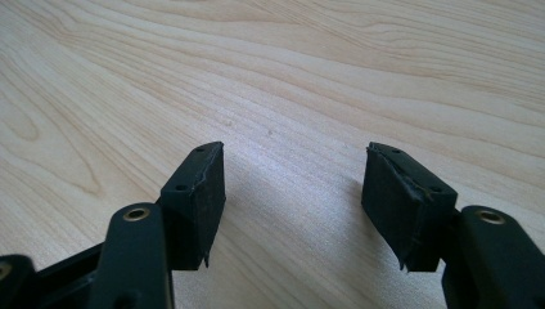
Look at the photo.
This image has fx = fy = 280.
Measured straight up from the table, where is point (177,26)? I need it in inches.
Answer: It's 0.0 inches up.
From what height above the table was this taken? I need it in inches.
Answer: It's 4.1 inches up.
